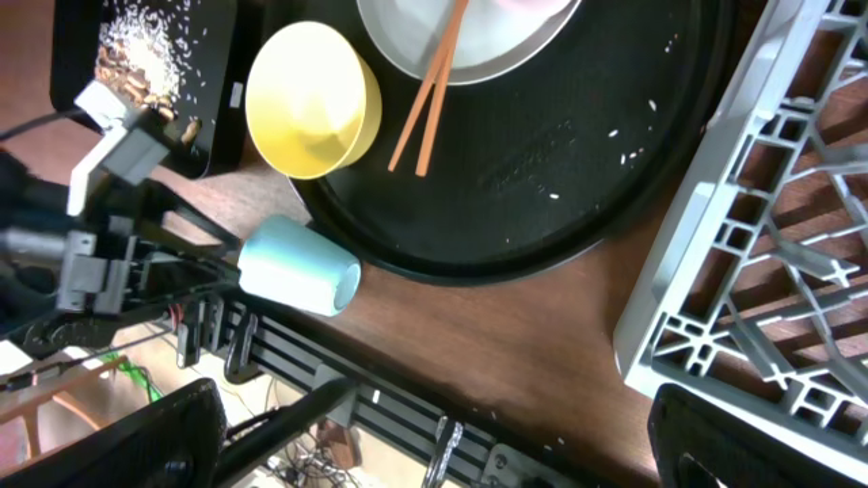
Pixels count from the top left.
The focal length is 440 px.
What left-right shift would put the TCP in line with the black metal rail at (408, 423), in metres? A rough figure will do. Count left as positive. 0.02
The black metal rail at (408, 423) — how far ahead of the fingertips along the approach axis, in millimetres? 210
